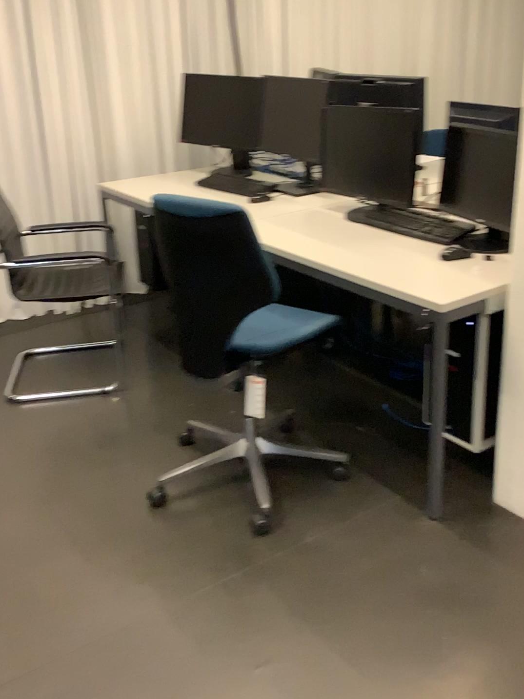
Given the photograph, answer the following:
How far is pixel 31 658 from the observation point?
79.6 inches

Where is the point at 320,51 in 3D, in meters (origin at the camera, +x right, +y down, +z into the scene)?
(0.36, -1.81, 4.61)

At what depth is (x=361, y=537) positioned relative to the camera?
7.96 ft

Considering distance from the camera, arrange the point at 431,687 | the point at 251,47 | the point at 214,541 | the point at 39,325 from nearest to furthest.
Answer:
the point at 431,687, the point at 214,541, the point at 39,325, the point at 251,47

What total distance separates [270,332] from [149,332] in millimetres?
1716

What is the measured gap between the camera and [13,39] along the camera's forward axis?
376 centimetres

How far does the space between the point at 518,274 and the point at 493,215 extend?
18.8 inches

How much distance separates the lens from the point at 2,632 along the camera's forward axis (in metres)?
2.11

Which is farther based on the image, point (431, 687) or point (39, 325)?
point (39, 325)

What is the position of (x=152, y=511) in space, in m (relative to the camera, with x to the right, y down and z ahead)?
(-0.35, 0.53, 2.57)

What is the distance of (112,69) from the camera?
13.4ft

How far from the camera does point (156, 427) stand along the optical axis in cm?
311

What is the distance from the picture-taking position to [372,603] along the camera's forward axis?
2153 millimetres

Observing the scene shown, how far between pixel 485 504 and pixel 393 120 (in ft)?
4.74

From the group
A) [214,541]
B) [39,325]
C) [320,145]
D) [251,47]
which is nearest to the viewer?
[214,541]

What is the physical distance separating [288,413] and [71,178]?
2.03m

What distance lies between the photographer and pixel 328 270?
2615mm

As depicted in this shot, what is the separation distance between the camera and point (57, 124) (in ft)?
13.1

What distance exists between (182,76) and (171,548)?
281cm

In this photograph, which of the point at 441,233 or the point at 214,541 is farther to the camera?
the point at 441,233

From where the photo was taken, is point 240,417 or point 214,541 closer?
point 214,541

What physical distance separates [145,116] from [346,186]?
5.22 feet

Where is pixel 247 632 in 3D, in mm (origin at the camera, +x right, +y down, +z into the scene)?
(-36, 734, 2068)
